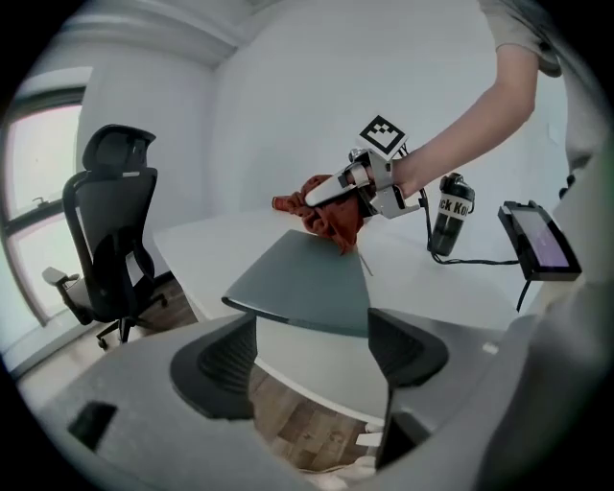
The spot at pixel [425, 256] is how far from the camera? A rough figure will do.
31 cm

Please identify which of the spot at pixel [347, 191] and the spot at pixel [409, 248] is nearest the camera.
the spot at pixel [347, 191]

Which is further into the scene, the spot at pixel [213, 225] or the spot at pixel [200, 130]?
the spot at pixel [200, 130]

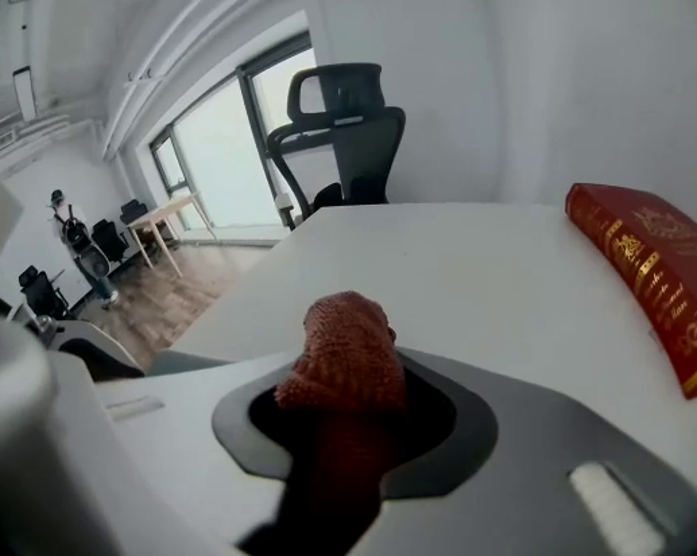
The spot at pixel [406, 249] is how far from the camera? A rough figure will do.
23 cm

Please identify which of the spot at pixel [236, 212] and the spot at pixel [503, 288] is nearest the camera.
the spot at pixel [503, 288]

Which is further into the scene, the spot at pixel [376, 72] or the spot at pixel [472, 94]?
the spot at pixel [472, 94]

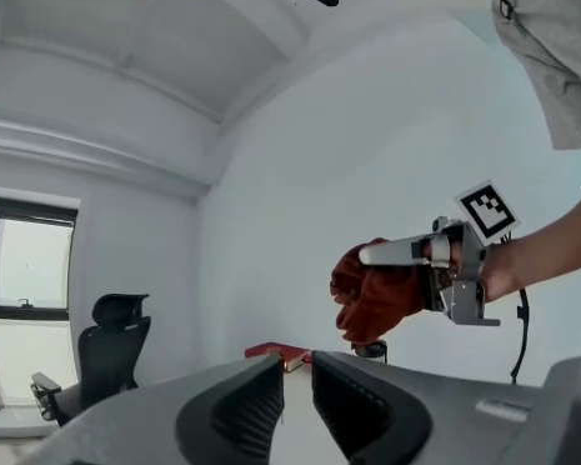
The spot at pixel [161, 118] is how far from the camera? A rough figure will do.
165 cm

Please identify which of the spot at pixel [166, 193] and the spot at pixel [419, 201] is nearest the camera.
the spot at pixel [419, 201]

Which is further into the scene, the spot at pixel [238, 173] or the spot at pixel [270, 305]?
the spot at pixel [238, 173]

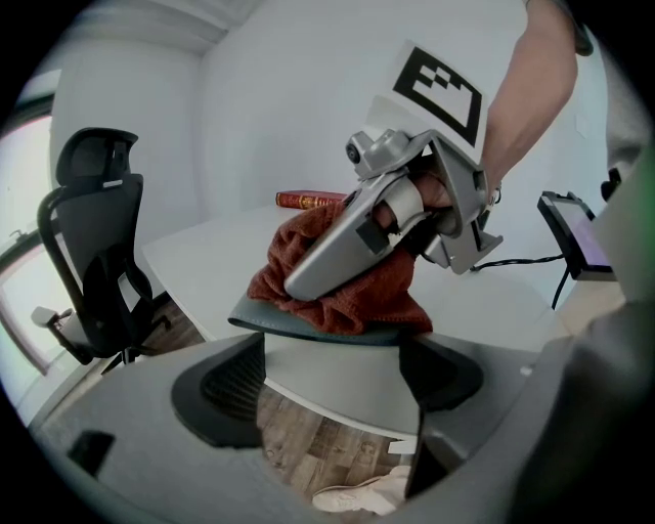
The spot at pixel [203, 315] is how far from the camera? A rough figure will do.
12 cm

